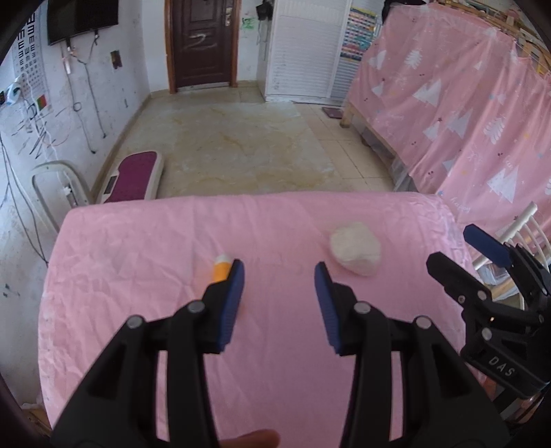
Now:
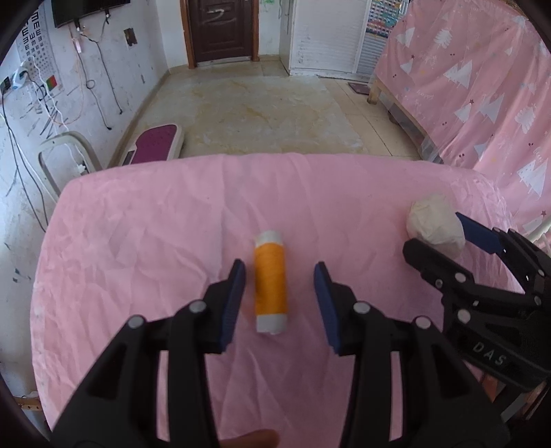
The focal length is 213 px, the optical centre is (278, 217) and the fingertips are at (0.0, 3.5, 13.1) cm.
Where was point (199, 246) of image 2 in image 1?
[178, 266]
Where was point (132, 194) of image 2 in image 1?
[127, 226]
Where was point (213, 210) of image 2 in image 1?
[187, 240]
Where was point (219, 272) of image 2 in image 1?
[191, 283]
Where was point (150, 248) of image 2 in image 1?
[143, 267]
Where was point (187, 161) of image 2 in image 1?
[167, 201]
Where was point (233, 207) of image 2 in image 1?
[201, 239]
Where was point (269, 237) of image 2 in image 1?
[223, 259]
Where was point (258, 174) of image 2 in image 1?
[220, 212]
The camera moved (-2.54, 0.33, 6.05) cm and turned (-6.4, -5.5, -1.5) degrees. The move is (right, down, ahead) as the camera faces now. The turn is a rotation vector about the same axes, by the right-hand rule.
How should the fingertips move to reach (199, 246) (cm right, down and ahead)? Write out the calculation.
Same point in image 1: (178, 266)
Lens distortion: too large to triangulate
Estimated depth ≈ 12.9 cm
Right of the camera ≈ -5.1 cm
Down from the camera ≈ 1.9 cm
From the fingertips = (right, down, depth) − fingertips = (-5.1, 1.9, 12.9) − (0.0, 3.5, 13.1) = (-5.1, -1.6, -0.2) cm
If I closed now, would that point be between the fingertips? no
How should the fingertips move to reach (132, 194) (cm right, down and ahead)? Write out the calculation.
Same point in image 1: (127, 226)
Lens distortion: too large to triangulate
Estimated depth ≈ 14.6 cm
Right of the camera ≈ -12.2 cm
Down from the camera ≈ -1.9 cm
From the fingertips = (right, down, depth) − fingertips = (-12.2, -1.9, 14.6) − (0.0, 3.5, 13.1) = (-12.2, -5.4, 1.5) cm
If I closed now, would that point be between the fingertips? no
